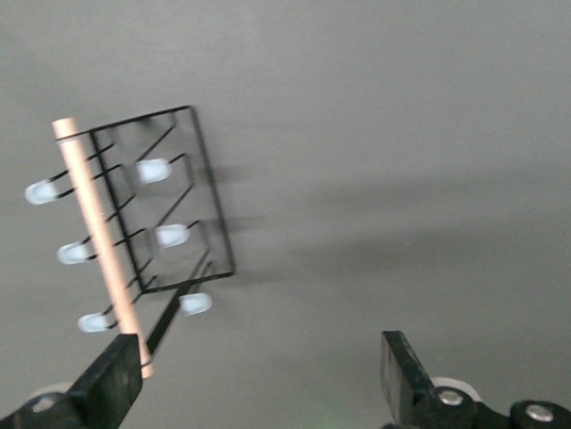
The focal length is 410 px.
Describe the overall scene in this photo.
A black wire rack with several hooks tipped in a translucent white material rests on a plain grey surface, with a light wooden rod lying across its left side. Dark gripper fingers with metal screws reach in from the bottom left and bottom right corners. The rest of the surface is empty apart from soft shadows.

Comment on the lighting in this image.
Dim and diffuse, with soft shadows

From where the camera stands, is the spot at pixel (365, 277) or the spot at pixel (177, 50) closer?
The spot at pixel (177, 50).

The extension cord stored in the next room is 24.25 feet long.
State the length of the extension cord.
24.25 feet

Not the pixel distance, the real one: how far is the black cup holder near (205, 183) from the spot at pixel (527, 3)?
16.8in.

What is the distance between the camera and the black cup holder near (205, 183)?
20.4in.

